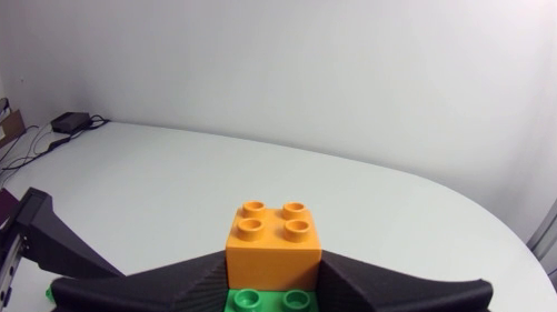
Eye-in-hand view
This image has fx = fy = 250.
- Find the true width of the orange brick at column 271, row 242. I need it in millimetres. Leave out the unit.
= 32
